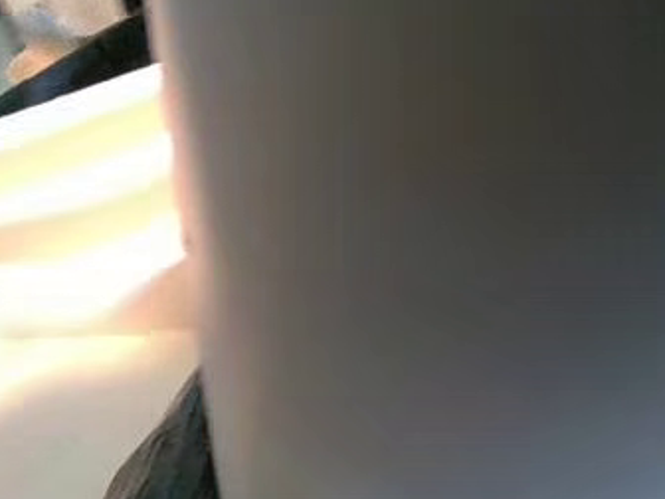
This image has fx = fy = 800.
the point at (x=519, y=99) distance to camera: 4.8 centimetres
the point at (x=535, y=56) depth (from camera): 4.7 centimetres
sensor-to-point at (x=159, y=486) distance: 6.9 centimetres
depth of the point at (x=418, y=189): 5.2 centimetres
